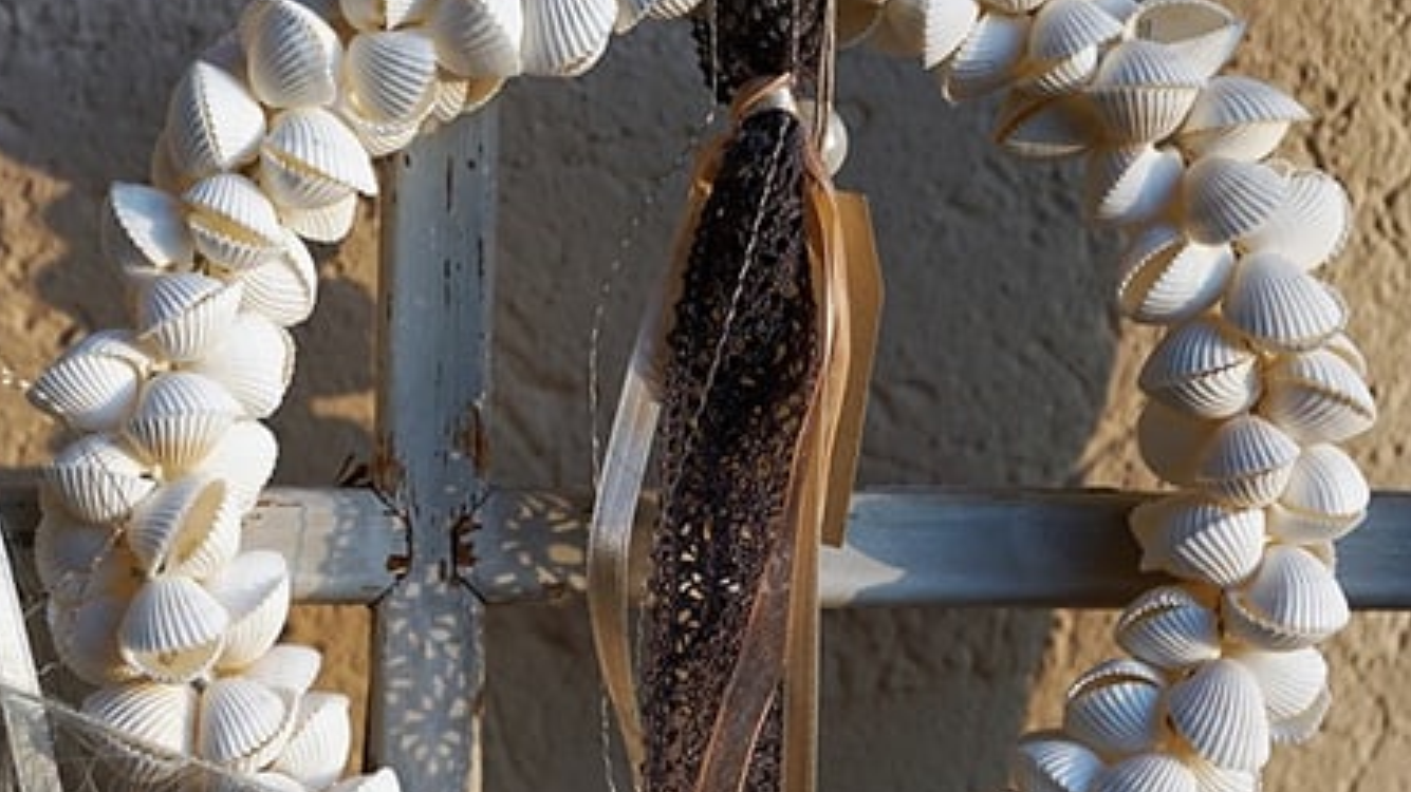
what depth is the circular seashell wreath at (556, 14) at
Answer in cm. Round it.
68 cm
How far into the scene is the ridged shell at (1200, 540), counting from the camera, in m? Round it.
0.70 m
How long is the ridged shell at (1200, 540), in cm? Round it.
3 cm
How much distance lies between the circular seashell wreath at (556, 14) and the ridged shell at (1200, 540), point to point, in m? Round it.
0.19 m
